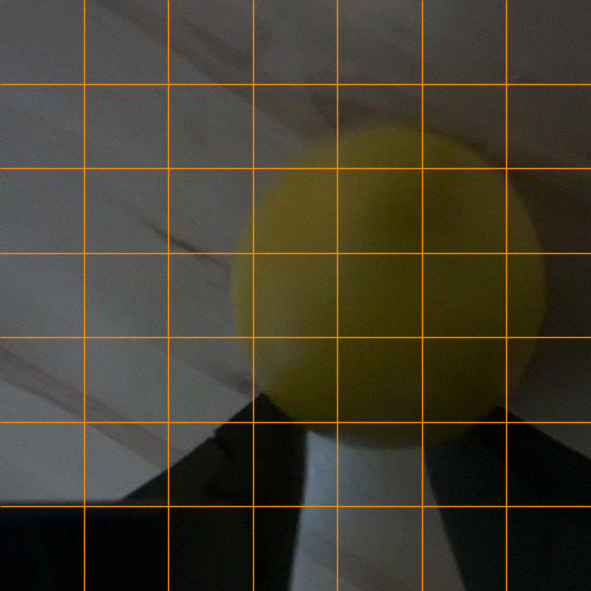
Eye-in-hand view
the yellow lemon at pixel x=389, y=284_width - 1.9 inches
